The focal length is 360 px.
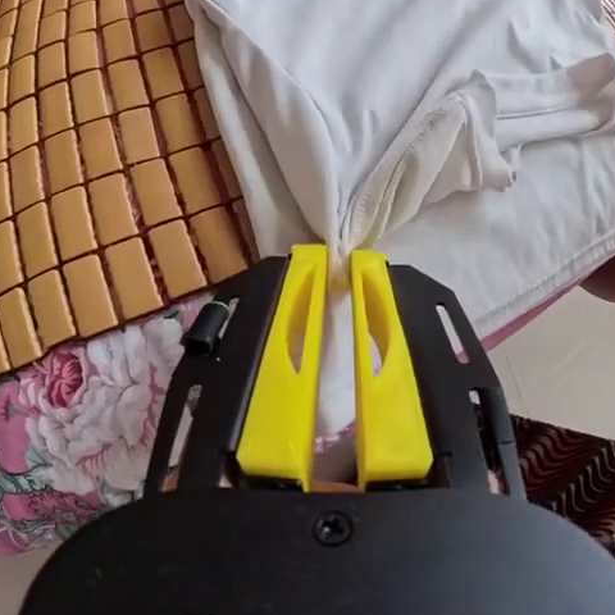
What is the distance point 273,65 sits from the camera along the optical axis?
174 millimetres

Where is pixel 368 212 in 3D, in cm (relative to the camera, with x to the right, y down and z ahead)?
(3.3, -5.2, 19.2)

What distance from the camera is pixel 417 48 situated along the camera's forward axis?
201 mm

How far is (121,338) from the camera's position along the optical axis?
17.8 centimetres

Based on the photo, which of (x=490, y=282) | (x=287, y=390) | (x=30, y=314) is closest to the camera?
(x=287, y=390)

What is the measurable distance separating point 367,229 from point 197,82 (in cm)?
14.5

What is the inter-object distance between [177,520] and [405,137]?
21.3 centimetres

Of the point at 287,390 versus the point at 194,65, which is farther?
the point at 194,65

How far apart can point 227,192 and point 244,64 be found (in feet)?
0.255

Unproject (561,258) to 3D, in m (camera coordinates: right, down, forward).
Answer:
(0.192, -0.031, 0.227)

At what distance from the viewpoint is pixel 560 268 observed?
0.747 ft

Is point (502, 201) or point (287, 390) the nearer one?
point (287, 390)

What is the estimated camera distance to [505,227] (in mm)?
212

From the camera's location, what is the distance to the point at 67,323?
16.8 centimetres

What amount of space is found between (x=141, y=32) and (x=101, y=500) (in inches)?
11.71

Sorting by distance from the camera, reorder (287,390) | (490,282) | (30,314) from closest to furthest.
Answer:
(287,390), (30,314), (490,282)

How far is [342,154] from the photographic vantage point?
19.6 cm

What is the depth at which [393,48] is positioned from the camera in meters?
0.199

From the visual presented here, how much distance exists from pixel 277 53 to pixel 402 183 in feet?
0.377

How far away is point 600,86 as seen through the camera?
206 millimetres

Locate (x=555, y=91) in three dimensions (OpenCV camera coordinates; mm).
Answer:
(199, -167, 208)

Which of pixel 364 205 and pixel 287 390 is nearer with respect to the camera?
pixel 287 390

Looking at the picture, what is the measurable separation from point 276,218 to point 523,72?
23.4cm
